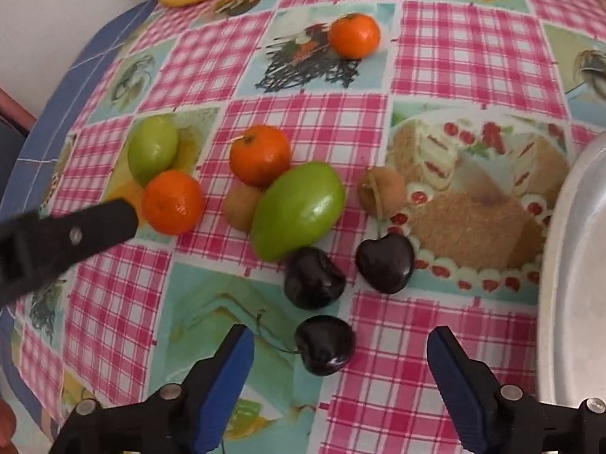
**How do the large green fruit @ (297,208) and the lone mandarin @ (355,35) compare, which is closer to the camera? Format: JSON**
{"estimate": "large green fruit"}

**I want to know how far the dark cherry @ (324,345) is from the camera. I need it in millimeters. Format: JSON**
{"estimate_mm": 130}

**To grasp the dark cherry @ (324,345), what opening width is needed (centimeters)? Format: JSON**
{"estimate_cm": 2.6}

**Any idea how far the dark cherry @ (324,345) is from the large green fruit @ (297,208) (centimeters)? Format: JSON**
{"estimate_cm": 6.1}

